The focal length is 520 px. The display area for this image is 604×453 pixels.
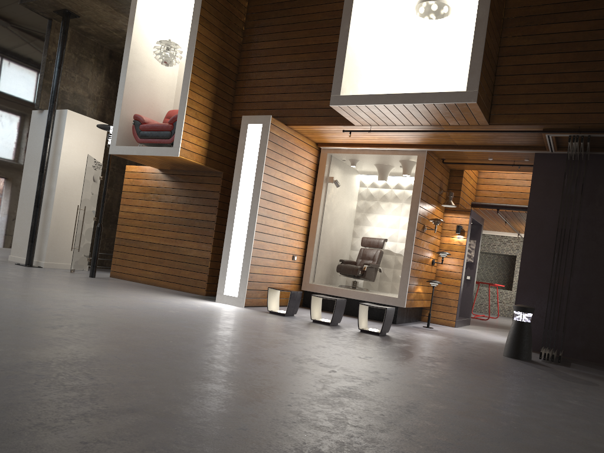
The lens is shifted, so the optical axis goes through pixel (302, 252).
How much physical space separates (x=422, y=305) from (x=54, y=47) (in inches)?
360

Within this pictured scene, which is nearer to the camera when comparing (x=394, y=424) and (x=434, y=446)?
(x=434, y=446)

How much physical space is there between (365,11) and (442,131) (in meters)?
2.09

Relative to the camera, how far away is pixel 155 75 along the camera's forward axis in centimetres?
957

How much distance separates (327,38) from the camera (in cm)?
850

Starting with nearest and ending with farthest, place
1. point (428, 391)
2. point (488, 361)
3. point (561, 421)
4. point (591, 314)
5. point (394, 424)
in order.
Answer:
point (394, 424) < point (561, 421) < point (428, 391) < point (488, 361) < point (591, 314)

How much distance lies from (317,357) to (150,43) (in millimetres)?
7194

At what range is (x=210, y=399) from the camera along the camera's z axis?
2972 millimetres

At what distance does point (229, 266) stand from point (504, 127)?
4.59 metres

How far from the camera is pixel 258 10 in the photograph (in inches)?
363

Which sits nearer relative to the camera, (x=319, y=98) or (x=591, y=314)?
(x=591, y=314)

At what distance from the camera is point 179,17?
9.93 metres

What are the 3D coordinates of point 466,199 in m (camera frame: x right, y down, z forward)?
(3.36, -1.10, 10.70)

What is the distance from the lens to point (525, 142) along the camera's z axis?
774cm

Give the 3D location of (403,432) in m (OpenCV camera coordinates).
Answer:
(0.56, 0.99, 2.87)

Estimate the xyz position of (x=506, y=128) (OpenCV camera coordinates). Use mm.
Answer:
(2832, -1710, 7219)

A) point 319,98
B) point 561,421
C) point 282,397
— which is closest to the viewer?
point 282,397

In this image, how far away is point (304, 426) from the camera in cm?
272

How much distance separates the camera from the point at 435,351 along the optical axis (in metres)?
6.29

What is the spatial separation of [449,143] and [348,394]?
5898mm

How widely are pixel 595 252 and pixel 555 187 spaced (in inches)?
44.5

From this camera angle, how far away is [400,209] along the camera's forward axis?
10.7 m
